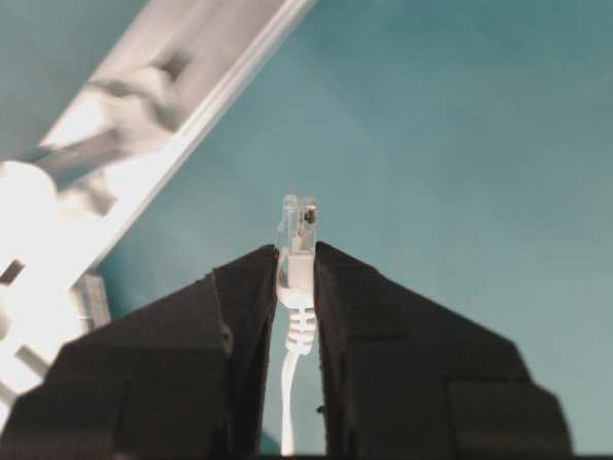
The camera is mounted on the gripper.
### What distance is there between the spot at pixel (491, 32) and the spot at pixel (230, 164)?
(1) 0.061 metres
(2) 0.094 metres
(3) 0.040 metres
(2)

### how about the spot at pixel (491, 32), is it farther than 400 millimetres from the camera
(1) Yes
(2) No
(2)

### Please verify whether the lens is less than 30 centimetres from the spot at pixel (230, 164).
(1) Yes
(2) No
(1)

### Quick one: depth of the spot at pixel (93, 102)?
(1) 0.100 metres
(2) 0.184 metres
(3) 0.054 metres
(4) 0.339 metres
(2)

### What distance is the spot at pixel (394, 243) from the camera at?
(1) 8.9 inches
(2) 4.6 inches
(1)

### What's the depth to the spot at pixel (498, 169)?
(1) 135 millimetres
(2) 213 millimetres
(2)

